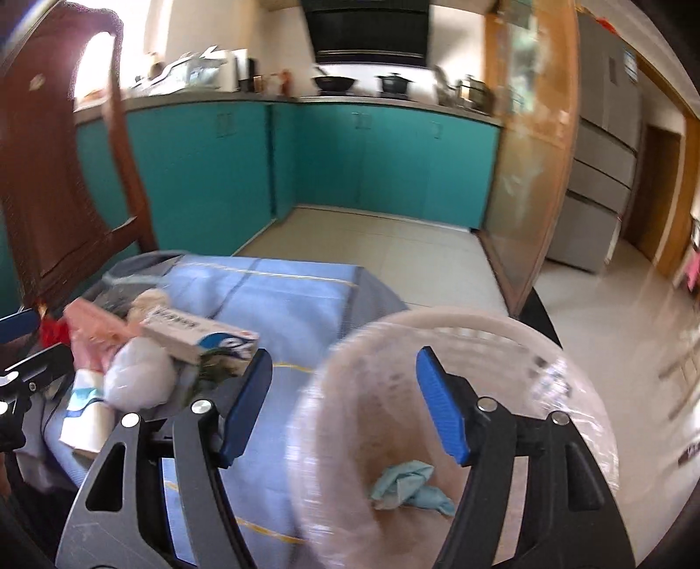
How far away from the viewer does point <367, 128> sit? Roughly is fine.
144 centimeters
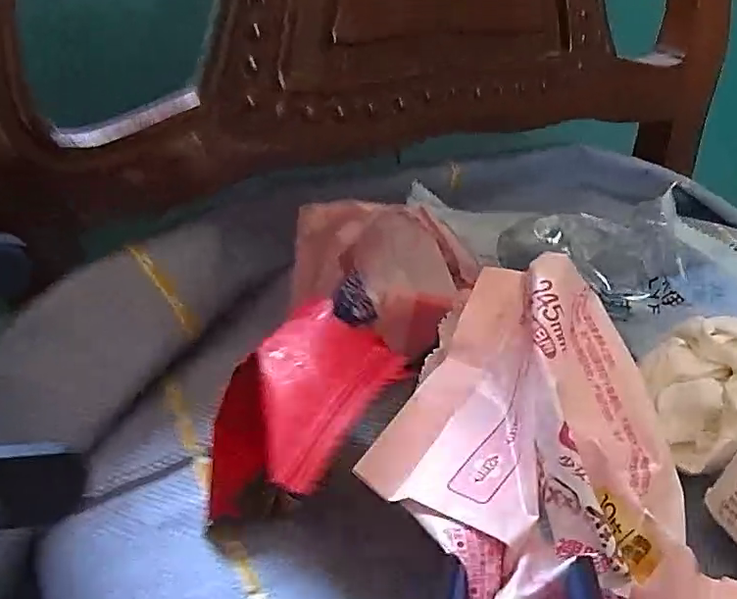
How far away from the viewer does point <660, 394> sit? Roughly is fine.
17 centimeters
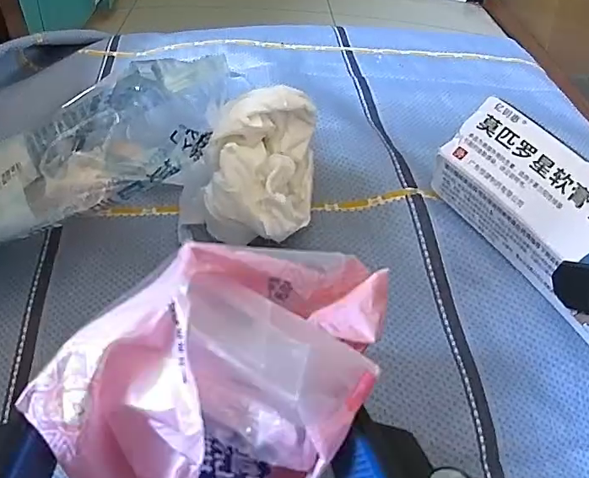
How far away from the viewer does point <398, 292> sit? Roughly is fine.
20 centimeters
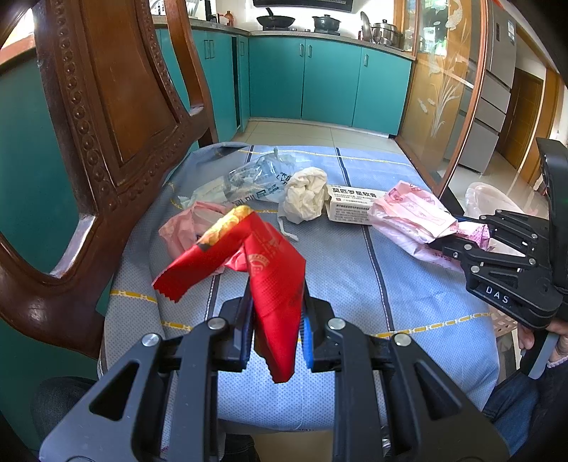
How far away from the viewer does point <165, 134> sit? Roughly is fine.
22 centimeters
